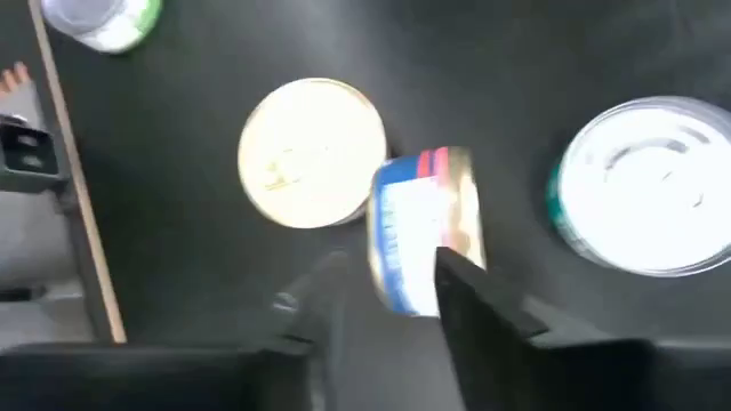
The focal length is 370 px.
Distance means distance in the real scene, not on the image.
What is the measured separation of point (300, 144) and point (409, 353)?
14.1cm

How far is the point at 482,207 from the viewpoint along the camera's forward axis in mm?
225

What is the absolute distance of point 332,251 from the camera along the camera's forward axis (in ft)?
0.805

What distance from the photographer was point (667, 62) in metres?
0.209

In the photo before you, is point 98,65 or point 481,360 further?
point 98,65

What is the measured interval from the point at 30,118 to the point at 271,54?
0.239 meters

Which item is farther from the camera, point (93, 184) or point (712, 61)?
point (93, 184)

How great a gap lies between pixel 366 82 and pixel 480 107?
0.255 ft

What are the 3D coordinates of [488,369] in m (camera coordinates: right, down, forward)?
(0.025, 0.032, 0.073)

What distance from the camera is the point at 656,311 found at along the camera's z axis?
19.7 cm

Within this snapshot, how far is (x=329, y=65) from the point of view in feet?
0.861

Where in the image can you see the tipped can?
(425,228)

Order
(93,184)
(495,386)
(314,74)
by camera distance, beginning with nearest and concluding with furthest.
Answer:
(495,386) < (314,74) < (93,184)

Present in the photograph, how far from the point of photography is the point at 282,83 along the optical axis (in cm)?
27.0

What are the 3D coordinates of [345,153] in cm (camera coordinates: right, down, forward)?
(-1.0, -2.9, 21.1)

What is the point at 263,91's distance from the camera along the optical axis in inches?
10.76

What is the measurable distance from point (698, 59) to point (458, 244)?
18.4 centimetres

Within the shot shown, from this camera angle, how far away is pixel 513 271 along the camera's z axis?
216 mm
